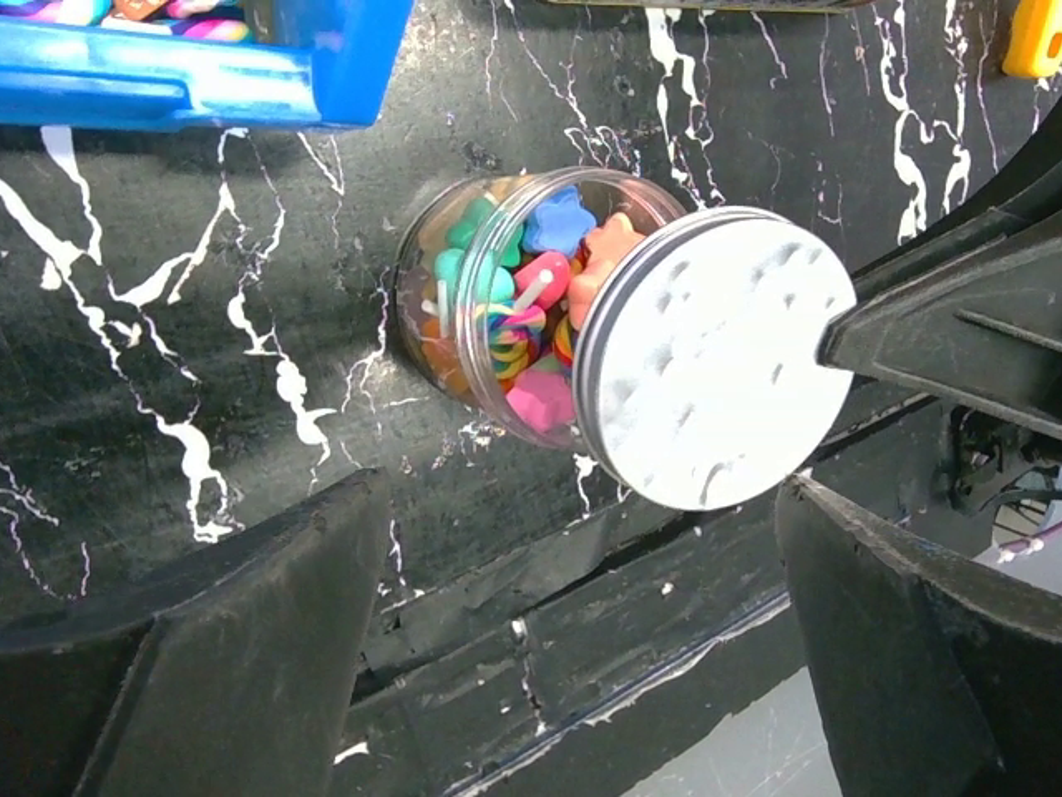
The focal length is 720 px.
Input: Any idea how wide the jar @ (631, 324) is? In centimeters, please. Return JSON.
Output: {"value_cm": 8.5}
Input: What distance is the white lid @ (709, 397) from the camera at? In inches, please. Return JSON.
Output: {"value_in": 7.4}
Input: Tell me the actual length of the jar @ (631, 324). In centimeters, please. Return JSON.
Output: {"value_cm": 14.1}
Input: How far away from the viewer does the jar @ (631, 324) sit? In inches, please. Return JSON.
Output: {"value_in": 6.7}
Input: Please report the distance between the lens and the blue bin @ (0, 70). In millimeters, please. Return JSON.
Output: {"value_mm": 130}
